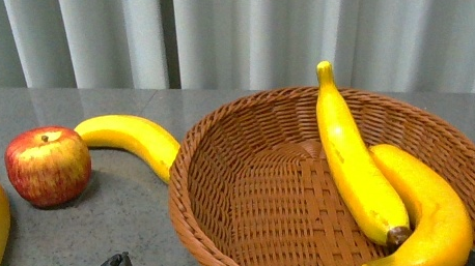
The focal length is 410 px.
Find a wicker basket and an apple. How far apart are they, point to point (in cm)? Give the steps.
Wicker basket: pixel (258, 211), depth ≈ 35.3 cm
Apple: pixel (47, 158), depth ≈ 35.5 cm
Gap across the image ≈ 18.8 cm
Depth gap = 35.5 − 35.3 = 0.2 cm
Total distance = √(gap across the image² + depth gap²) = √(18.8² + 0.2²) = 18.8 cm
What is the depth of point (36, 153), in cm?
35.4
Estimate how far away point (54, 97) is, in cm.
63.1
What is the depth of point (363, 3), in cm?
63.5
